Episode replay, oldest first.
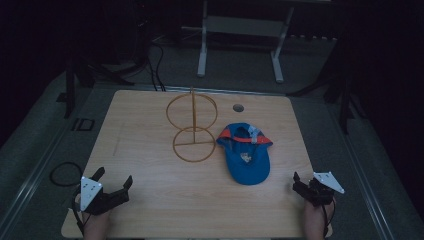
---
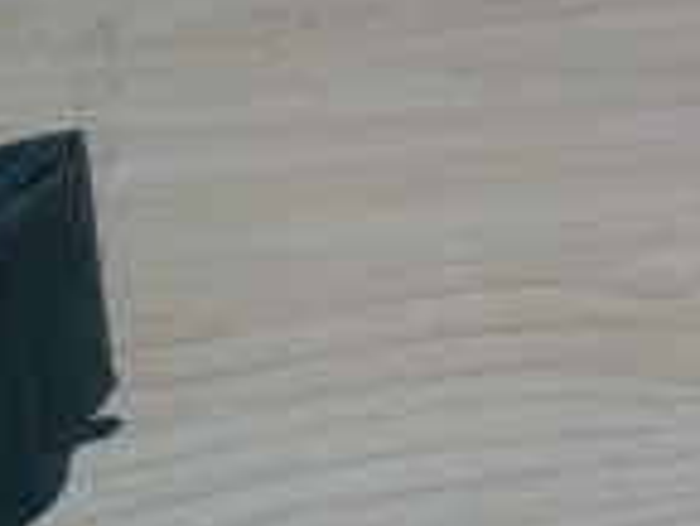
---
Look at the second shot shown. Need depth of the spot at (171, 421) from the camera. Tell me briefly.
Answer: Somewhere near 19.9 centimetres.
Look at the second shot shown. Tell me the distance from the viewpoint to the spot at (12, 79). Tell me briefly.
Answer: The depth is 31.1 centimetres.
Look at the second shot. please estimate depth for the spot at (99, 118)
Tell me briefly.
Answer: The depth is 29.0 centimetres.
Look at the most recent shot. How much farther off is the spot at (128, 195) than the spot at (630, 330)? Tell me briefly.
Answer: Roughly 5.0 centimetres.
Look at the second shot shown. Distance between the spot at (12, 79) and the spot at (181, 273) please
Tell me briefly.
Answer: Approximately 11.2 centimetres.
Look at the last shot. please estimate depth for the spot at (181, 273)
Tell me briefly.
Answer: It's about 23.4 centimetres away.
